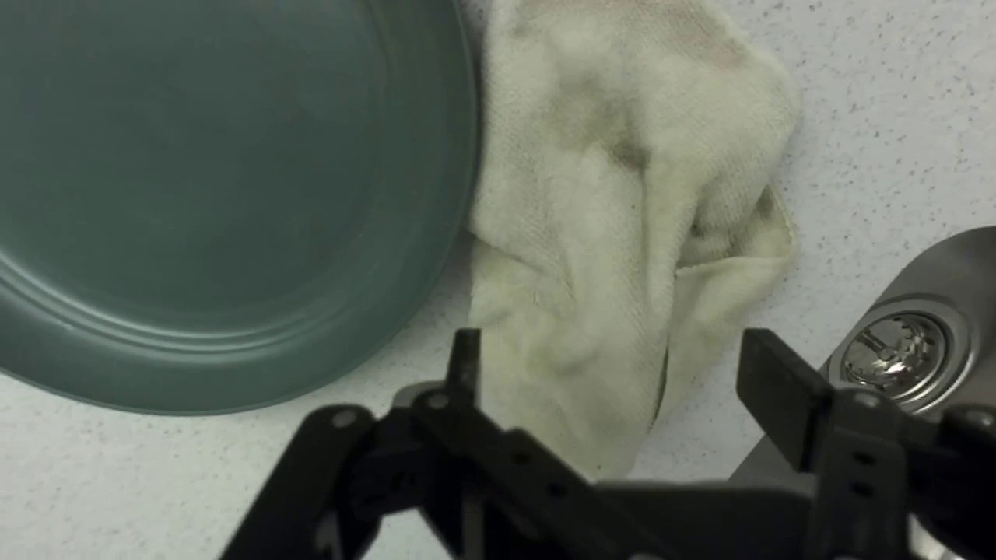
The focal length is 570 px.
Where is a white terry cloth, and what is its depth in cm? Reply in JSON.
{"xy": [631, 226], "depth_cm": 21.4}
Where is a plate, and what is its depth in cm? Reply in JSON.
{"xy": [240, 134], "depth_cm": 22.9}
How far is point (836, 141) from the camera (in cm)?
23.6
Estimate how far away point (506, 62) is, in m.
0.208
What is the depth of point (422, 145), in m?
0.225
